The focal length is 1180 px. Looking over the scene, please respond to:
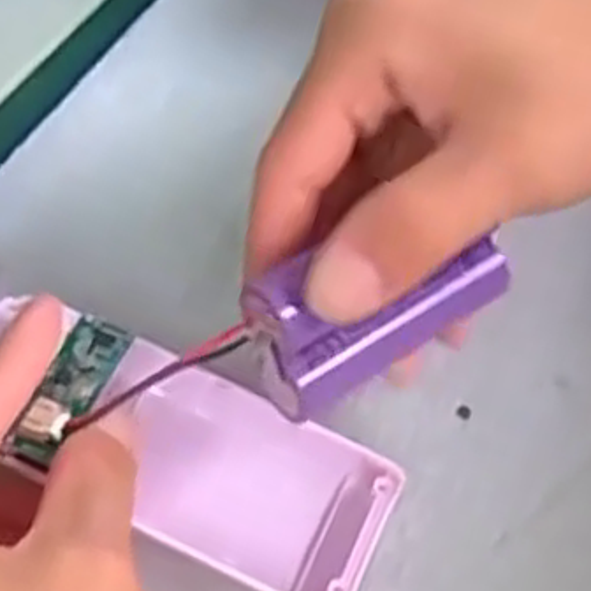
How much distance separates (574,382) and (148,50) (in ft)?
0.547

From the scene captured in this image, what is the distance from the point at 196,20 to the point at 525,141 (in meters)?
0.161

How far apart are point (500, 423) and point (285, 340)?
74 millimetres

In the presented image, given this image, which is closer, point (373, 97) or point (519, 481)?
point (373, 97)

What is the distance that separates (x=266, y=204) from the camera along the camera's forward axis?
0.879 ft

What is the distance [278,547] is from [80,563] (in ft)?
0.234

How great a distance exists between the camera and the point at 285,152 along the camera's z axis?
0.881 feet

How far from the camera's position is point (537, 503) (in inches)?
11.55

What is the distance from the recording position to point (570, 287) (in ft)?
1.065

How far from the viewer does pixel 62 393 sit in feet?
0.904

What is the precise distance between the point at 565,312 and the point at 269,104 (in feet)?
0.368

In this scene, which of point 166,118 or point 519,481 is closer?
point 519,481

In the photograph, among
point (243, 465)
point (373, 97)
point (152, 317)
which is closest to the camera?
point (373, 97)

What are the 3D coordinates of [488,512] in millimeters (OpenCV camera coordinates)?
(48, 54, 292)

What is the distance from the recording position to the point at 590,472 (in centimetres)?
29.7

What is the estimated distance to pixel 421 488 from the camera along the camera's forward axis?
29.4cm

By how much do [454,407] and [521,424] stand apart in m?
0.018

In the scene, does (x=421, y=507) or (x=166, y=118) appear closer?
(x=421, y=507)

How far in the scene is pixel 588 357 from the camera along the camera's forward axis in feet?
1.026

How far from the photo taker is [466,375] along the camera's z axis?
1.014 feet

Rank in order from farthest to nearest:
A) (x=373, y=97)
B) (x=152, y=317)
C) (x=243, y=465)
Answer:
(x=152, y=317)
(x=243, y=465)
(x=373, y=97)

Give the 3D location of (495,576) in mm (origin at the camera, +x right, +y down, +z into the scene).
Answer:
(48, 68, 285)

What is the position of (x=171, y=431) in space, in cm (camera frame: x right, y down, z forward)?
(-3.0, 3.3, 28.6)
